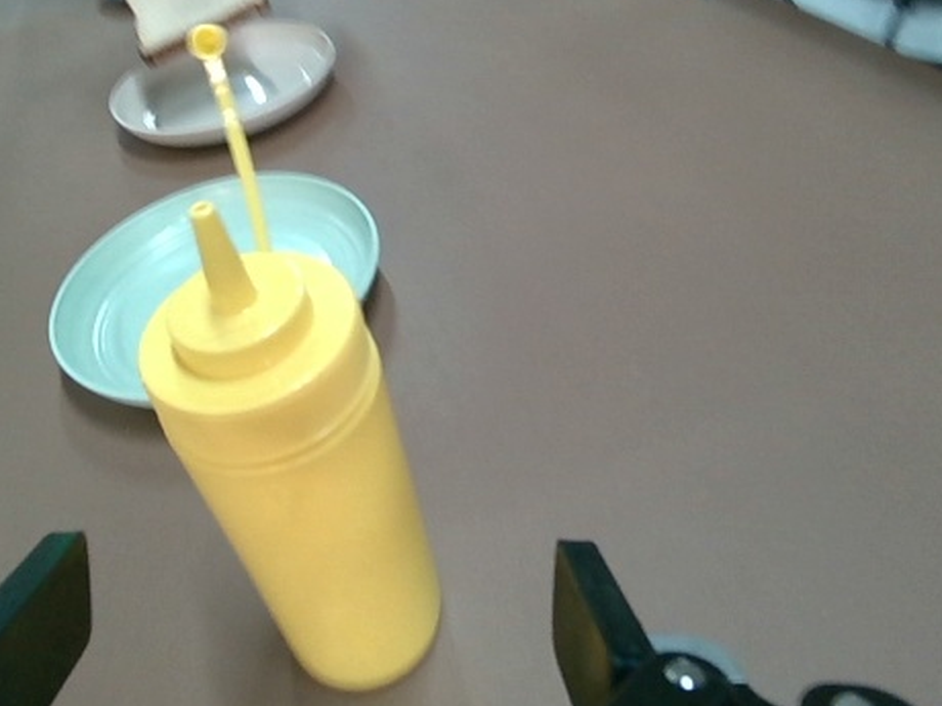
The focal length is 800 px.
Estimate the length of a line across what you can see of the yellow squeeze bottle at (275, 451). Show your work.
Actual size ≈ 5.7 cm
Edges: (198, 486), (389, 401)
Size in the image = √((389 - 198)² + (486 - 401)²) = 209 px
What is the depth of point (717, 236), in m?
0.44
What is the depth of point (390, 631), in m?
0.27
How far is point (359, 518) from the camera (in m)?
0.23
